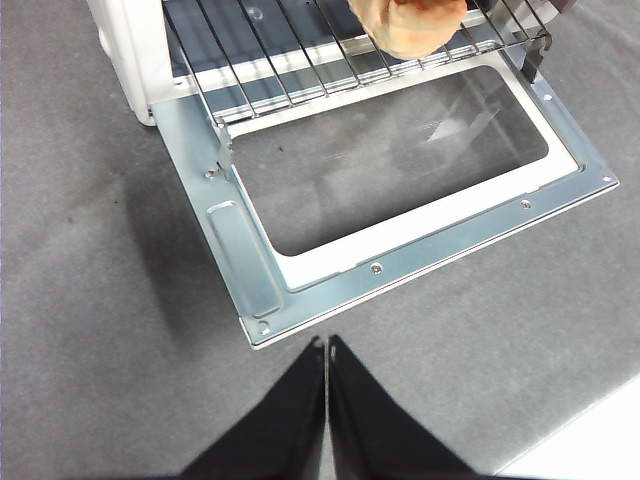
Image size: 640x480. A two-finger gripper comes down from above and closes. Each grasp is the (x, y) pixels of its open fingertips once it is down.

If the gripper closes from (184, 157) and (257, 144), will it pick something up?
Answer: Yes

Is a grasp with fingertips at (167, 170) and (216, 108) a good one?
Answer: No

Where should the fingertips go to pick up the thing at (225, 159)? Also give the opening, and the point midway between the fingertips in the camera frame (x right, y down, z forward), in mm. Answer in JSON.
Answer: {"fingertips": [[199, 160], [244, 143]], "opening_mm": 28, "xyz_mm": [-62, -52, 269]}

